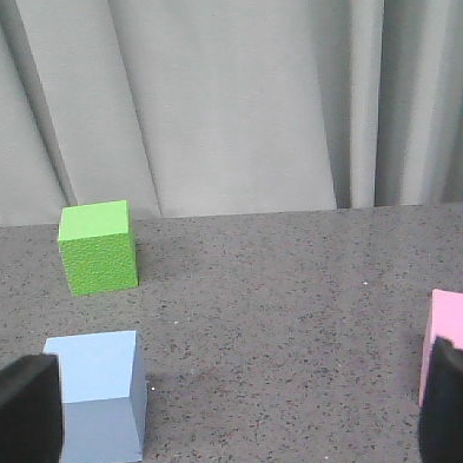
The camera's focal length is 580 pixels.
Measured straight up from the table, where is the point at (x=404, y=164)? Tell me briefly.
Relative to the table, the height of the point at (x=404, y=164) is 3.6 cm.
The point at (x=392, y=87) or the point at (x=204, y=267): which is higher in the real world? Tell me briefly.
Of the point at (x=392, y=87) and the point at (x=204, y=267), the point at (x=392, y=87) is higher.
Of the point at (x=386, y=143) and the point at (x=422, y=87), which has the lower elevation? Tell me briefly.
The one that's lower is the point at (x=386, y=143).
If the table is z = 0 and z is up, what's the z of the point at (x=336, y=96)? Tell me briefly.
The point at (x=336, y=96) is 11.8 cm above the table.
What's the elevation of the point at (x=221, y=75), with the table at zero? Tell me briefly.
Relative to the table, the height of the point at (x=221, y=75) is 15.0 cm.
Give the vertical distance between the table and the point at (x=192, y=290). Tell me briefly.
Relative to the table, the height of the point at (x=192, y=290) is 0.0 cm.
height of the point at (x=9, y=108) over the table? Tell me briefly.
The point at (x=9, y=108) is 13.4 cm above the table.
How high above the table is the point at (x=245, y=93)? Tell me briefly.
Relative to the table, the height of the point at (x=245, y=93) is 13.2 cm.
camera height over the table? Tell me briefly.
The camera is 31.6 cm above the table.
